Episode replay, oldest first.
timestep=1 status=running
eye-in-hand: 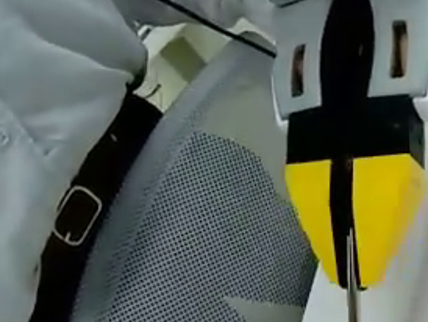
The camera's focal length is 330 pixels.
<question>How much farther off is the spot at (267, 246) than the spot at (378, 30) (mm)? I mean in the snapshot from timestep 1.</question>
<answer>185</answer>
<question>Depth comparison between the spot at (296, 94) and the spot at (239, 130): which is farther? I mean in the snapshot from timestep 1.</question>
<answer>spot at (239, 130)</answer>
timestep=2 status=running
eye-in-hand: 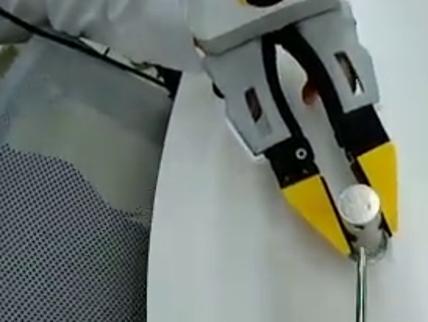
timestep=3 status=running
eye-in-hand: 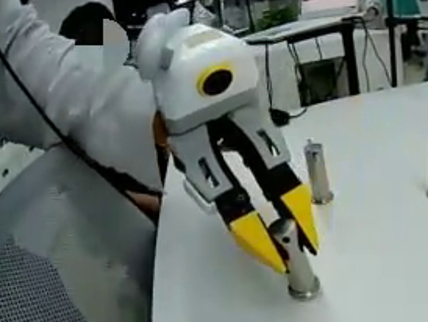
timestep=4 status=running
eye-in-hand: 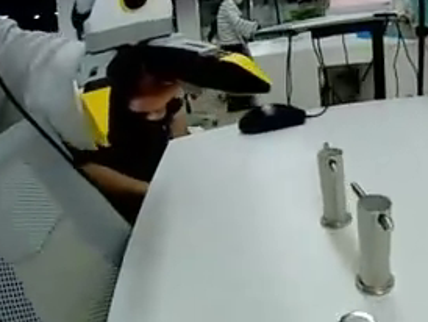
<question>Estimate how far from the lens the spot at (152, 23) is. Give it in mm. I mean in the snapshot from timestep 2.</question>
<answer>220</answer>
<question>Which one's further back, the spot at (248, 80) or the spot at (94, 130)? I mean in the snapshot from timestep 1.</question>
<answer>spot at (248, 80)</answer>
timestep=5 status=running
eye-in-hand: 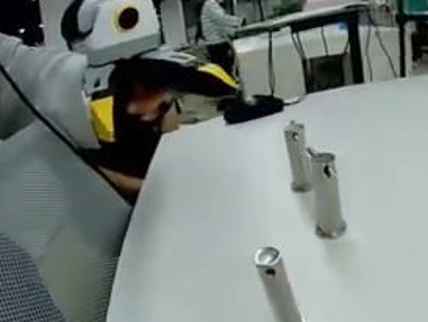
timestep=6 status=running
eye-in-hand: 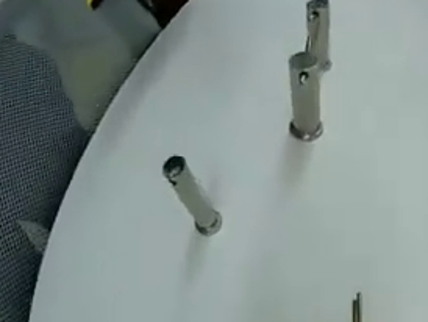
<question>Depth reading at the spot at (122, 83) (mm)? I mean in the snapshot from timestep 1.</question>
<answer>301</answer>
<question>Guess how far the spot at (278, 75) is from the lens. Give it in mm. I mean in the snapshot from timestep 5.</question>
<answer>1980</answer>
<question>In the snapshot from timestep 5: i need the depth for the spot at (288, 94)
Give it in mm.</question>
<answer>2011</answer>
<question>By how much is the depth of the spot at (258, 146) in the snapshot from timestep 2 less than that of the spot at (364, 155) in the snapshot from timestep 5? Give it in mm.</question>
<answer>179</answer>
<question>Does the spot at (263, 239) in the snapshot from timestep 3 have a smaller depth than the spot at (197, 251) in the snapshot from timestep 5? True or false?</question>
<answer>true</answer>
